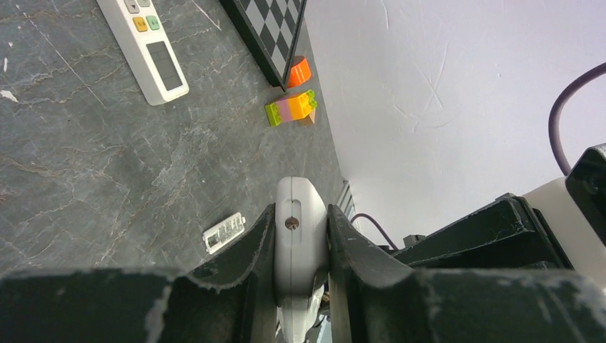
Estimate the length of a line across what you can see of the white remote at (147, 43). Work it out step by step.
Actual span ≈ 3.8 cm
Edge pixels: (124, 55), (166, 34)
Span in the image = √((166 − 124)² + (55 − 34)²) = 47 px
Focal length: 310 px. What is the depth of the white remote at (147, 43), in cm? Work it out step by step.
Distance = focal length × actual span ÷ span in the image = 310 × 3.8 ÷ 47 = 25.1 cm
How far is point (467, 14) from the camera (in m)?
0.60
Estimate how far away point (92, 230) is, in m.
0.20
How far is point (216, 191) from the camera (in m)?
0.33
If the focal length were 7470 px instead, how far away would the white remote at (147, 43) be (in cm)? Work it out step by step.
Distance = focal length × actual span ÷ span in the image = 7470 × 3.8 ÷ 47 = 604.0 cm
